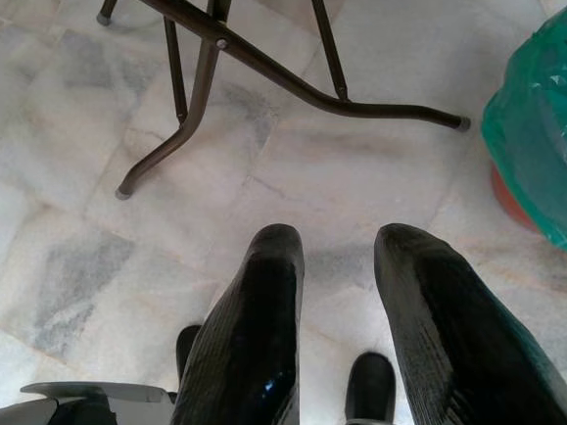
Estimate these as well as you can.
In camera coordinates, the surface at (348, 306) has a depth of 660 mm.
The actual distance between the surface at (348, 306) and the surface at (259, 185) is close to 265 mm.
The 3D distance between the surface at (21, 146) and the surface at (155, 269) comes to 428 mm.
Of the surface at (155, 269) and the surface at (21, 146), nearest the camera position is the surface at (155, 269).
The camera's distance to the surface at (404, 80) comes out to 729 mm.
